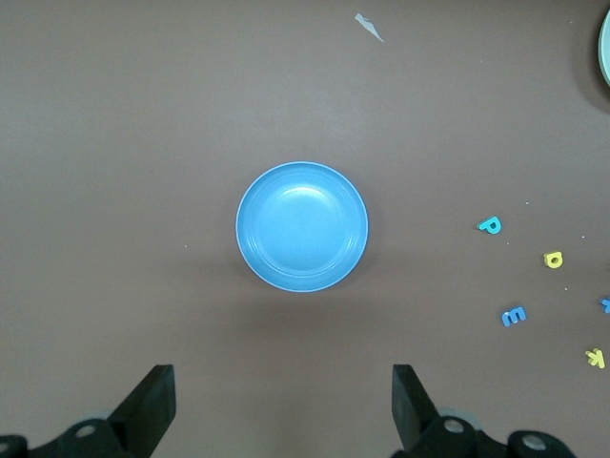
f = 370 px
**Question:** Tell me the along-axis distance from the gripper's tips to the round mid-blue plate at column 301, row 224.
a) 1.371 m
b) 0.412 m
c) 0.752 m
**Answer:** b

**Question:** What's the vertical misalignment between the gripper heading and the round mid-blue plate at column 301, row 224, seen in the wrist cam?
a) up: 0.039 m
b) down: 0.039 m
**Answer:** a

